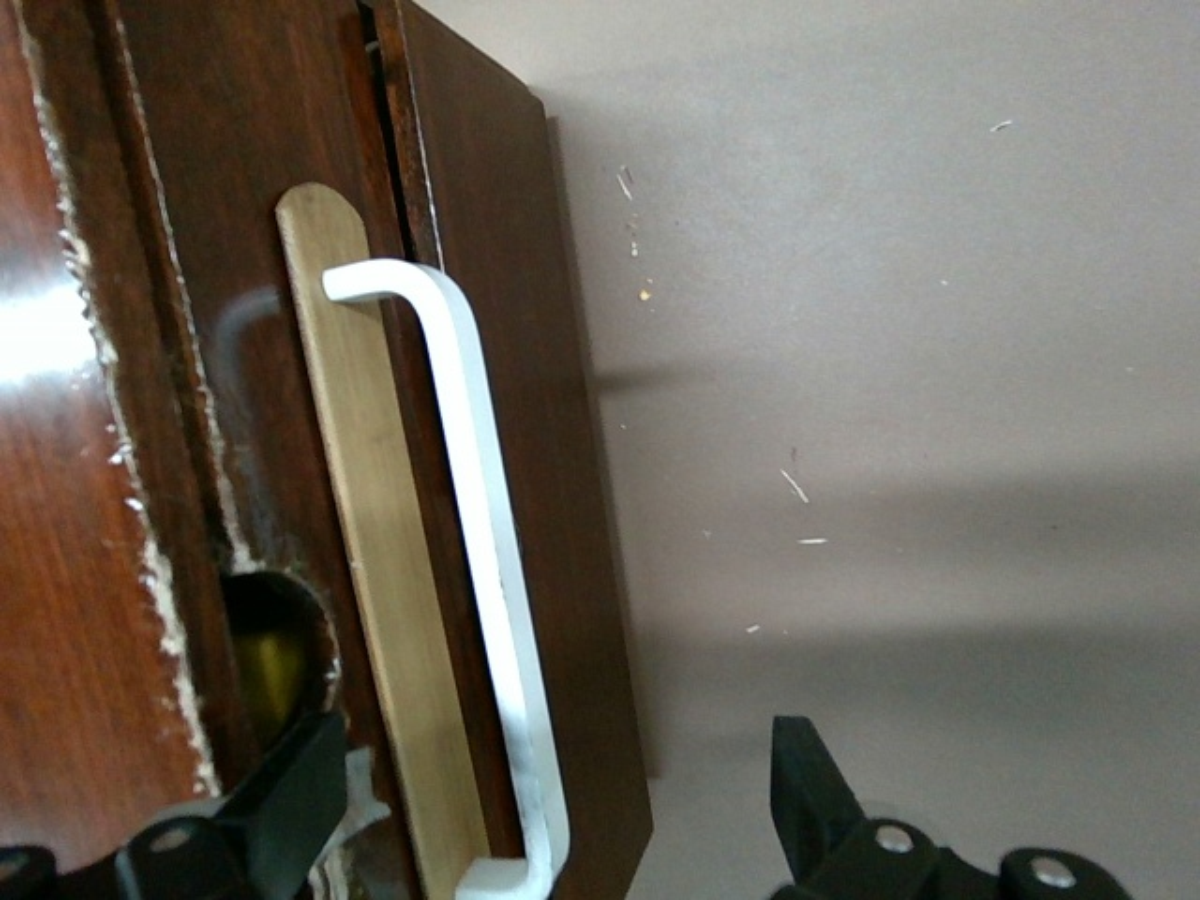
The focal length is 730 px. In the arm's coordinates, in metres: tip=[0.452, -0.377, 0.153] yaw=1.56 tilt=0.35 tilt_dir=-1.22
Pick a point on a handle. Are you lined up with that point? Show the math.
Handle: pixel (443, 310)
Spot straight below the gripper: (701, 528)
Gap right in the picture ≈ -0.032 m
Gap up in the picture ≈ 0.095 m
Picture right, in the arm's axes = (cos(yaw), sin(yaw)) = (cos(1.56), sin(1.56)) = (0.011, 1.000)
Picture up, in the arm's axes = (-sin(yaw), cos(yaw)) = (-1.000, 0.011)
Move = gap right * picture right + gap up * picture up = -0.032 * (0.011, 1.000) + 0.095 * (-1.000, 0.011) = (-0.095, -0.031) m
New position = tip + move = (0.452, -0.377) + (-0.095, -0.031) = (0.357, -0.408) m
Distance to move = sqrt((-0.095)^2 + (-0.031)^2) = 0.100 m
Lined up (within 0.02 m)? 0.100 >= 0.02, so no
